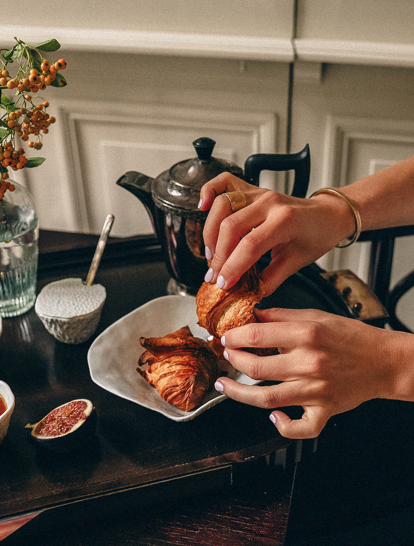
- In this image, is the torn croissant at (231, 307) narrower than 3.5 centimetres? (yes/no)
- no
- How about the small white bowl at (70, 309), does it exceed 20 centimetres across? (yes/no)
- no
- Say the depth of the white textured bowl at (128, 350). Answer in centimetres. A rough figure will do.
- 78 centimetres
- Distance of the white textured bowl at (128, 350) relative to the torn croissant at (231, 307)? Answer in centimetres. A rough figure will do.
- 13 centimetres
